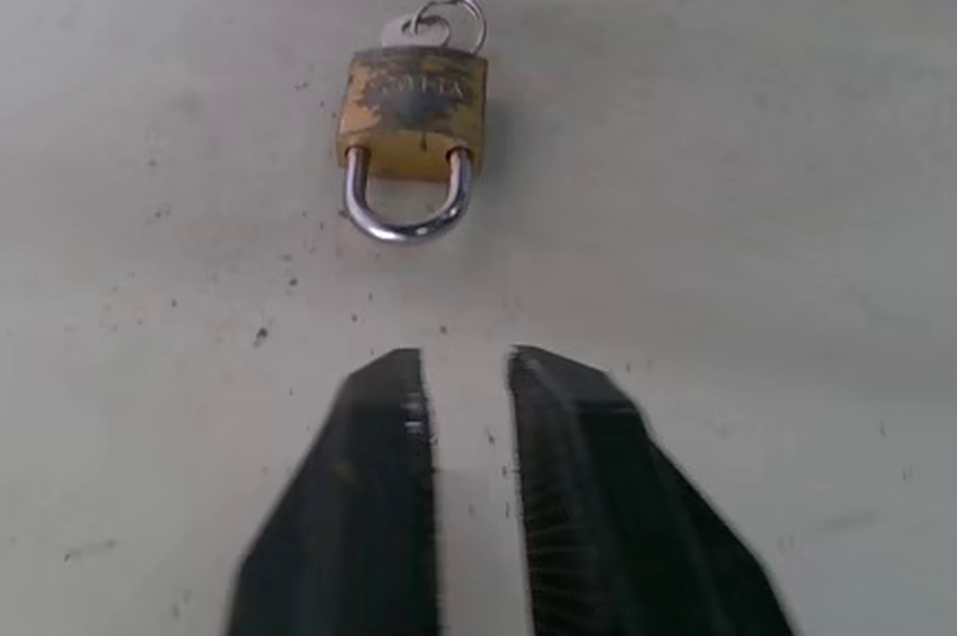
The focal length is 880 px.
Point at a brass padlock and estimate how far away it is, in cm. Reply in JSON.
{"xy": [414, 102], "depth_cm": 14.3}
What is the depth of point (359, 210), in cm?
13.6
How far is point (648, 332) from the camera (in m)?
0.125
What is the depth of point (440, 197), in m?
0.143
